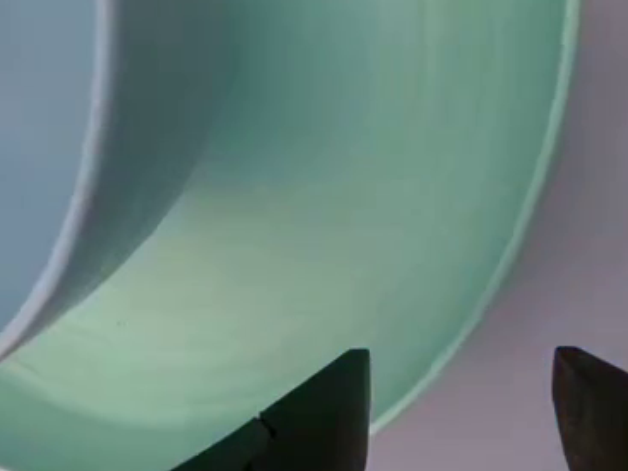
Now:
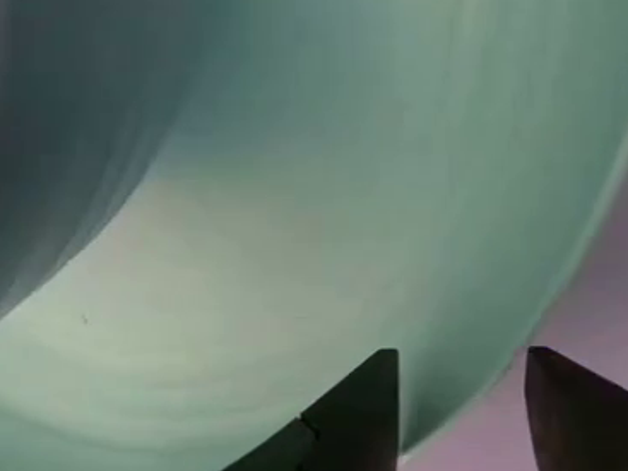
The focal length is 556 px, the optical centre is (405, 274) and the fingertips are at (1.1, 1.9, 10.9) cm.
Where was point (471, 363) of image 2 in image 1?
[433, 339]
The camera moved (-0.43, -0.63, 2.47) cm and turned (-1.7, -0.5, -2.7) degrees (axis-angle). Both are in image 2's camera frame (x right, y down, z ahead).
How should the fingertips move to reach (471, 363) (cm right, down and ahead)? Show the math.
Same point in image 1: (433, 339)
Lens distortion: small
Without the rotation = (433, 339) rotated by (1.7, 0.5, 2.7) degrees = (435, 324)
Disparity in y = 324 − 363 = -39 px
Pixels from centre = 324 − 274 = 50 px
Depth = (focal length × move down − pixels from centre × move ahead) ÷ disparity = (556 × (-0.63) − 50 × 2.47) ÷ (-39) = (-350.28 − 123.5) ÷ (-39) = -473.78 ÷ (-39) = 12.1 cm
Right of the camera = (x − centre x) × depth ÷ focal length = (471 − 405) × 12.1 ÷ 556 = 1.4 cm
Down from the camera = (y − centre y) × depth ÷ focal length = (363 − 274) × 12.1 ÷ 556 = 1.9 cm
From the fingertips = (right, down, depth) − fingertips = (1.4, 1.9, 12.1) − (1.1, 1.9, 10.9) = (0.3, 0.0, 1.2) cm
If I closed now, would that point be between the fingertips? maybe
